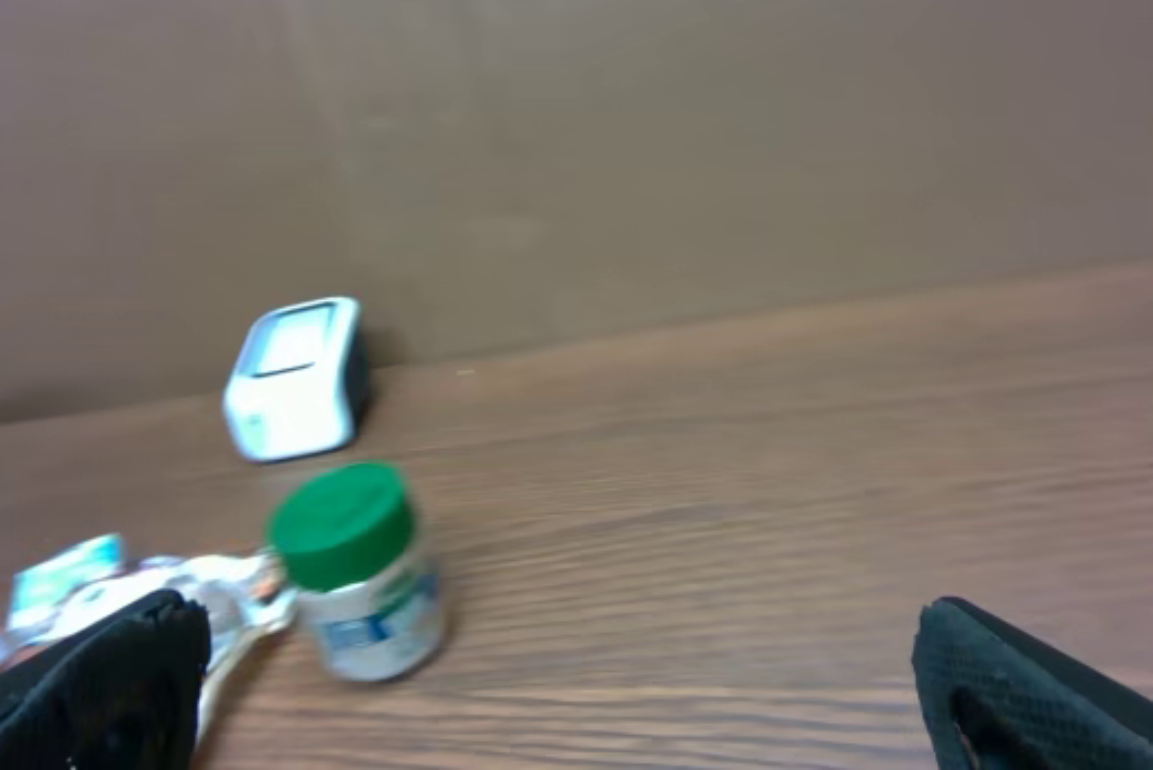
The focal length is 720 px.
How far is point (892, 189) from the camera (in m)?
0.547
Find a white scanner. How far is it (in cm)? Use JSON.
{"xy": [293, 380], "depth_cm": 54.8}
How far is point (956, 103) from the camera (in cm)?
51.2
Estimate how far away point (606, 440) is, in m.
0.484
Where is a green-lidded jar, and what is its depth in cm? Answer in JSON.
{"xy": [355, 571], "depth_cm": 30.9}
